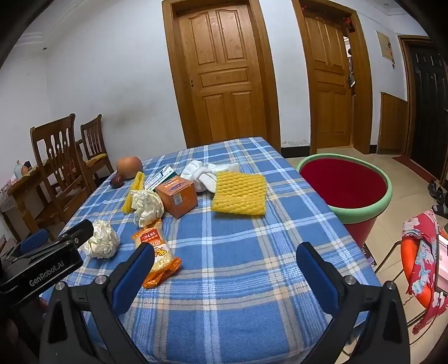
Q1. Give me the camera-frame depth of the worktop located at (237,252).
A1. 188 millimeters

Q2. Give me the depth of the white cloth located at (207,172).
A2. 297 millimeters

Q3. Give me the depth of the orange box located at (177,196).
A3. 241 millimeters

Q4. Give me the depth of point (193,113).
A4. 1716 millimeters

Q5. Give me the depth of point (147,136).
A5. 1666 millimeters

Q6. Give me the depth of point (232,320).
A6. 121 millimeters

